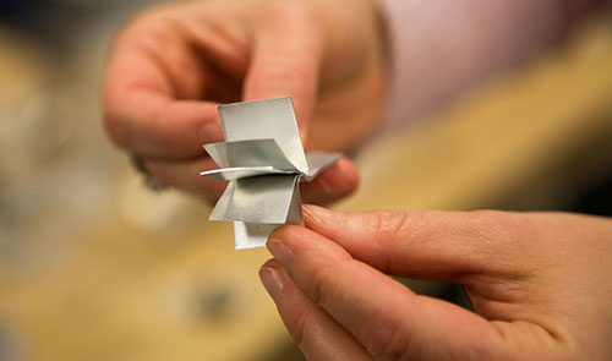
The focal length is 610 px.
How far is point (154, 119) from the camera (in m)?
0.24
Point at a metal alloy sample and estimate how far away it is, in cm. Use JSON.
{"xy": [261, 168], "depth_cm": 17.2}
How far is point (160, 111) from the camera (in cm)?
23.7
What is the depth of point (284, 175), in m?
0.18
